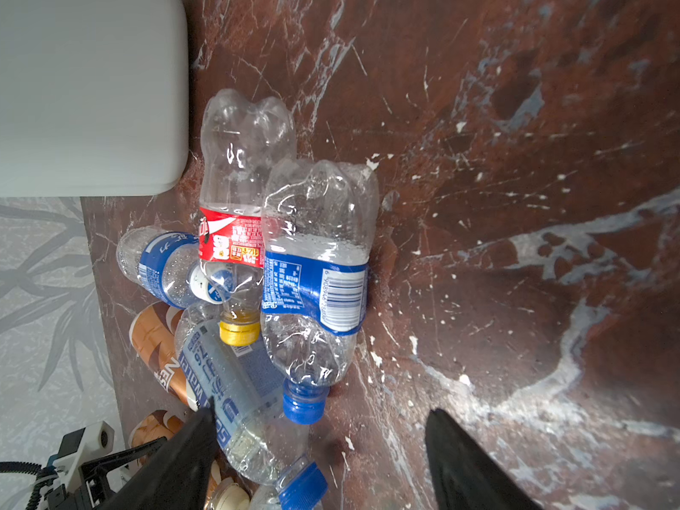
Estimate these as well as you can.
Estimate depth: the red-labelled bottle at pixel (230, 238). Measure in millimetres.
I'd estimate 176 millimetres.
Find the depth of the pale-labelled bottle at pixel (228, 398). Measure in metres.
The depth is 0.193 metres.
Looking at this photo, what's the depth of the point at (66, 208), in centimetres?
63.7 centimetres from the camera.
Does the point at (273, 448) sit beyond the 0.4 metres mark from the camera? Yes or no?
no
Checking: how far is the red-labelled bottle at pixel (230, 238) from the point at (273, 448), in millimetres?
About 132 millimetres apart.
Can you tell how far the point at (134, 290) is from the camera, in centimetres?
Its depth is about 44.3 centimetres.
